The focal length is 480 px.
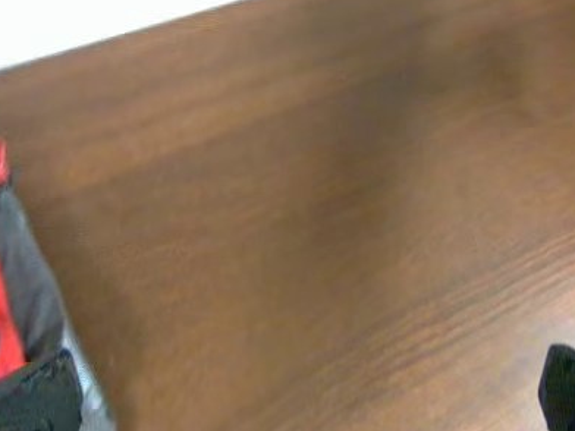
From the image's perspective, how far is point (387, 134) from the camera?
47.8 cm

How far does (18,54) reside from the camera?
0.458 m

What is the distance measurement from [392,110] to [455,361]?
0.253 meters

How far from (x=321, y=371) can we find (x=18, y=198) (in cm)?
29.5

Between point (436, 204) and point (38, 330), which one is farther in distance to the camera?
point (436, 204)

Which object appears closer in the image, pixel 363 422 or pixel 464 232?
pixel 363 422

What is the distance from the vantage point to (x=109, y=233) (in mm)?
413

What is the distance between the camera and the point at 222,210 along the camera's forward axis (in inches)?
16.95

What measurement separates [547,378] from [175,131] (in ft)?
1.352

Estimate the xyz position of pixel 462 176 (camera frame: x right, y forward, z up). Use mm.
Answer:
(176, 468, 39)

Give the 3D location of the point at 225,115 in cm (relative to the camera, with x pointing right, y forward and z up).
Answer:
(-6.0, 46.7, 9.8)

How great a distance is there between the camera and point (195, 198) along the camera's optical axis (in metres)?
0.432

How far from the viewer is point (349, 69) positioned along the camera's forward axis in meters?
0.504

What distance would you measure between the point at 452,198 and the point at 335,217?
0.120 metres

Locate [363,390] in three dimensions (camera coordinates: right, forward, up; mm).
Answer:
(61, 384, -141)

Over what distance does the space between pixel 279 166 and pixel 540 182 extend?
0.270 metres

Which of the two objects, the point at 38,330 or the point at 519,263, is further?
the point at 519,263

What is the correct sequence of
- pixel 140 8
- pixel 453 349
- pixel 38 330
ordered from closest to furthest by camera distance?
1. pixel 38 330
2. pixel 453 349
3. pixel 140 8

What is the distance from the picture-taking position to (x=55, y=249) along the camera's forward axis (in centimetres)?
40.4

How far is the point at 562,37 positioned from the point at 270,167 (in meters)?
0.407

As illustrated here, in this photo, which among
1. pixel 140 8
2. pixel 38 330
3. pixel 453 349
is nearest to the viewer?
pixel 38 330

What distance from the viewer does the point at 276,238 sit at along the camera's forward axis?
0.426m

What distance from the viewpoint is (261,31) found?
0.511 meters
